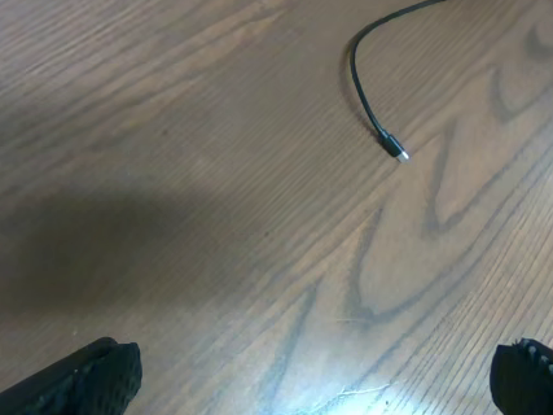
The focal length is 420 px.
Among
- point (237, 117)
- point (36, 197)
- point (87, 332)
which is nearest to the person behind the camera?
point (87, 332)

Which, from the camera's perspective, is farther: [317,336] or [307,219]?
[307,219]

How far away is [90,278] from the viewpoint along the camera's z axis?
0.299 m

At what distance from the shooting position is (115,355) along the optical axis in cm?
10.1

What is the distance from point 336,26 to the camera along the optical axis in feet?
1.271

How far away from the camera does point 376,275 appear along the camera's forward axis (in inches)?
12.53

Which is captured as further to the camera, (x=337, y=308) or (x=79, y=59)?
(x=79, y=59)

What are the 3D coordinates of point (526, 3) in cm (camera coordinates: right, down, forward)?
(26.8, -21.9, 42.6)

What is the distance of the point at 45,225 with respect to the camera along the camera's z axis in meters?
0.307

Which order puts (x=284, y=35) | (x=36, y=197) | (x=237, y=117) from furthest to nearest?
(x=284, y=35) → (x=237, y=117) → (x=36, y=197)

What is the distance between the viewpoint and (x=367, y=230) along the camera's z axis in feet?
1.078

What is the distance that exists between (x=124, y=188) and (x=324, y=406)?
211 mm

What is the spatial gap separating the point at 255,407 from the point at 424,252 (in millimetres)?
171

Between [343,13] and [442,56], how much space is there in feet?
0.336

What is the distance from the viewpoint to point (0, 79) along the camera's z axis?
1.107 feet

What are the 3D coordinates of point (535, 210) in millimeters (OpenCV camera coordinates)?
(229, 3, 350)

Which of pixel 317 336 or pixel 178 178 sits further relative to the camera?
pixel 178 178

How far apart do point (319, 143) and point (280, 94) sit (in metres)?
0.054

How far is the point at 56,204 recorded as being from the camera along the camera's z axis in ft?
1.023

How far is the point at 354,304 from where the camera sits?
31.0 centimetres

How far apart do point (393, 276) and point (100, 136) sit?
0.247 m

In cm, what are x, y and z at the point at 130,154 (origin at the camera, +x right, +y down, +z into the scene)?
(-10.9, -3.9, 32.9)

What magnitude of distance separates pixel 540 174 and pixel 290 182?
0.232m
